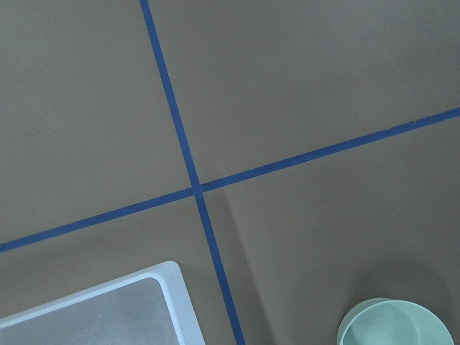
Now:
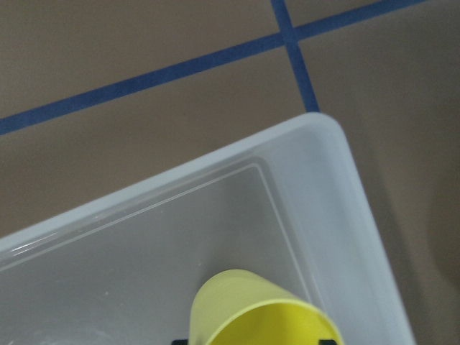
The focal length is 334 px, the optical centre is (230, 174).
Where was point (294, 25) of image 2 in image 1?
[200, 183]
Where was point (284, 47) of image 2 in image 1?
[193, 196]
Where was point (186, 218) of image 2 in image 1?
[128, 296]
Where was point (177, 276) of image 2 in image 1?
[121, 329]
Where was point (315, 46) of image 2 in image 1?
[213, 195]
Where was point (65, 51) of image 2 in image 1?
[70, 197]
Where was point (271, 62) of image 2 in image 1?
[184, 205]
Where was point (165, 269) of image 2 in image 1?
[114, 324]
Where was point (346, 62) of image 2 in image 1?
[233, 205]
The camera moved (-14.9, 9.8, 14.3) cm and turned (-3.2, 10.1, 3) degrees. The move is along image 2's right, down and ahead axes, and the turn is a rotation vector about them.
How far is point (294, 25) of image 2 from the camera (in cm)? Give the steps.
Match in image 1: (200, 183)
Lens distortion: small
Without the rotation = (200, 183) rotated by (3.2, -10.1, -3) degrees = (139, 167)
Disparity in x = 139 - 294 = -155 px
Pixels from centre = 139 - 230 = -91 px
Depth = (focal length * move right - pixels from centre * move ahead) / disparity = (334 * (-14.9) - (-91) * 14.3) / (-155) = (-4976.6 - (-1301.3)) / (-155) = -3675.3 / (-155) = 23.7 cm
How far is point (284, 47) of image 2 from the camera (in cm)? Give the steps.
Match in image 1: (193, 196)
Lens distortion: small
Without the rotation = (193, 196) rotated by (3.2, -10.1, -3) degrees = (133, 181)
Disparity in x = 133 - 284 = -151 px
Pixels from centre = 133 - 230 = -97 px
Depth = (focal length * move right - pixels from centre * move ahead) / disparity = (334 * (-14.9) - (-97) * 14.3) / (-151) = (-4976.6 - (-1387.1)) / (-151) = -3589.5 / (-151) = 23.8 cm
